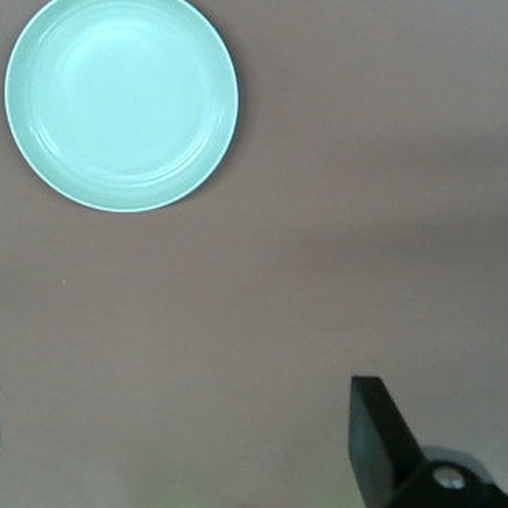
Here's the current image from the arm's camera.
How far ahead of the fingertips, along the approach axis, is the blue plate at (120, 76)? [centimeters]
approx. 37.6 centimetres

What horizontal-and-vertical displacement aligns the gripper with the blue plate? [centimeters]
left: 7.3 centimetres; up: 10.0 centimetres

